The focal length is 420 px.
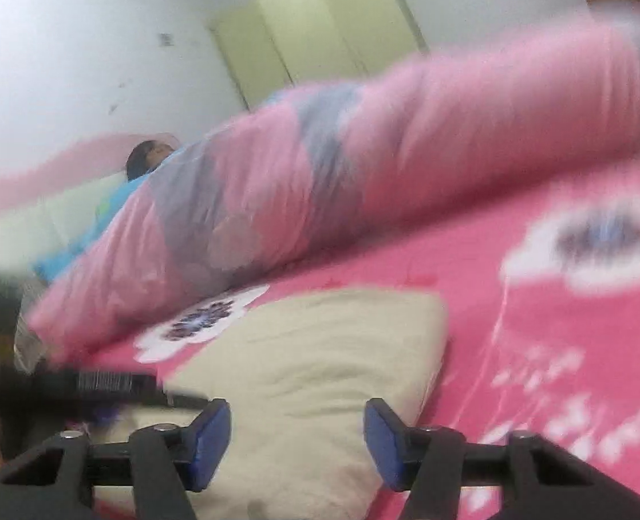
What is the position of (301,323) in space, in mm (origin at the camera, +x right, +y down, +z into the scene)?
(-15, 52, 354)

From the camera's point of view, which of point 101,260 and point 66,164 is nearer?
point 101,260

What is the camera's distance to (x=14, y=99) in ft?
3.815

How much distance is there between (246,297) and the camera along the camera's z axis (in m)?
0.738

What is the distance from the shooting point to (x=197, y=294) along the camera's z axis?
77.2 centimetres

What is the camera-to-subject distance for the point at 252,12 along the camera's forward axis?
83.59 inches

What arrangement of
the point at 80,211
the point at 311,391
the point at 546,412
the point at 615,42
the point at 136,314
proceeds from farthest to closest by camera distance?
the point at 80,211, the point at 136,314, the point at 615,42, the point at 311,391, the point at 546,412

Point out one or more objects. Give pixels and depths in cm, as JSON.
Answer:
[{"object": "white wall", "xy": [15, 46], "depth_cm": 118.2}, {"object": "rolled pink-and-grey quilt", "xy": [359, 165], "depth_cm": 65.4}, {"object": "pale yellow-green wardrobe", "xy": [319, 16], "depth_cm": 204.4}, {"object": "bed", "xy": [588, 326], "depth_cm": 28.4}]

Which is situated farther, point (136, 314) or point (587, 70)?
point (136, 314)

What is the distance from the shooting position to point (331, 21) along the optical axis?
6.705ft

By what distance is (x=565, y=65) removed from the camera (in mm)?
551

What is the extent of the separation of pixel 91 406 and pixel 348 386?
160 mm

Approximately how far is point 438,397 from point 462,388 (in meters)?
0.018

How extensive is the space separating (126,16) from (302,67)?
0.964 meters

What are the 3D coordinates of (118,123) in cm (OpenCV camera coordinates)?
(-81.9, -58.2, 157.5)

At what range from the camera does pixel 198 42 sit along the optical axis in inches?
85.61

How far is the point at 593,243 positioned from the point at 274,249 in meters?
0.506

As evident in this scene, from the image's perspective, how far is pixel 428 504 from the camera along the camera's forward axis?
6.3 centimetres
